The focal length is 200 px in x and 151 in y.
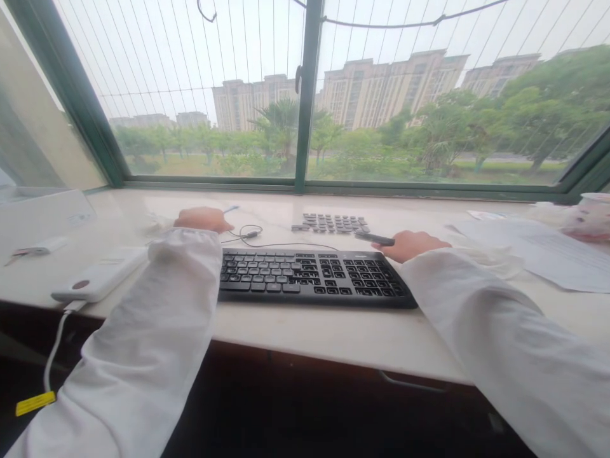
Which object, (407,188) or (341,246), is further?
(407,188)

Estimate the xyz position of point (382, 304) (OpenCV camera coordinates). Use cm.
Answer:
(10.7, 14.1, 30.4)

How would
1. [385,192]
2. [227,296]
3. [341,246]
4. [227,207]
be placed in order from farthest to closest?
[385,192] > [227,207] > [341,246] > [227,296]

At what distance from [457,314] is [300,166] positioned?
2.364ft

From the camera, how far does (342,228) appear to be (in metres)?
0.551

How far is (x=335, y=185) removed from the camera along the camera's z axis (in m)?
0.859

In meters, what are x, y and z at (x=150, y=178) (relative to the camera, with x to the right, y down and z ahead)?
(-0.811, -0.351, 0.914)

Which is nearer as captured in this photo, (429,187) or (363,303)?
(363,303)

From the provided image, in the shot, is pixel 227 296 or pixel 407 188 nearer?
pixel 227 296

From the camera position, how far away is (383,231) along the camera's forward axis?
54.5 centimetres

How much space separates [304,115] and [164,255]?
709mm

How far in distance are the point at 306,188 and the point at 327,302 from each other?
0.663 m

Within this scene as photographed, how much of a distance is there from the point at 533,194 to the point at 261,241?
104.8 centimetres

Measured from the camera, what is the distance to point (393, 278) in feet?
1.157

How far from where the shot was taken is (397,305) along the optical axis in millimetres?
307

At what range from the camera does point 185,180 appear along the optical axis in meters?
0.921

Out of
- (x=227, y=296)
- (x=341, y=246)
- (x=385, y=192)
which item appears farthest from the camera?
(x=385, y=192)

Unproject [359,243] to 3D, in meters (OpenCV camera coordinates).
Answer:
(0.119, 0.044, 0.477)

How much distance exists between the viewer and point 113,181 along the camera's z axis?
853 mm

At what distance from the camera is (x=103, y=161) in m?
0.773

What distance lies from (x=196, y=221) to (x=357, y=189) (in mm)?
747

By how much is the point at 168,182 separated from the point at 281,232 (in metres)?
0.845

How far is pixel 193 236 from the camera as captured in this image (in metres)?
0.240
